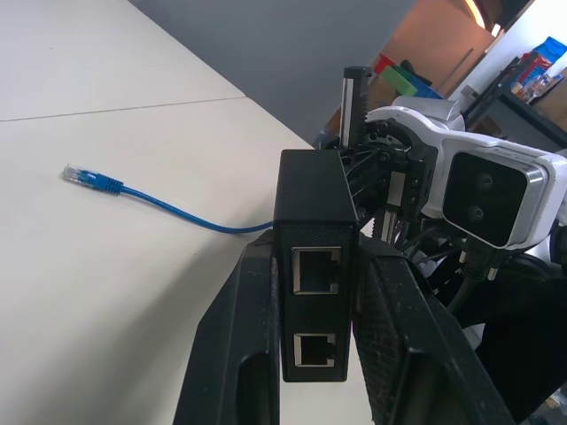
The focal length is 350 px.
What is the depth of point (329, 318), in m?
0.087
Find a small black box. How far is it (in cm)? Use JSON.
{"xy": [315, 226], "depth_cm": 8.1}
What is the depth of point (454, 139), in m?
0.172
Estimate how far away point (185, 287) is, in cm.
23.7
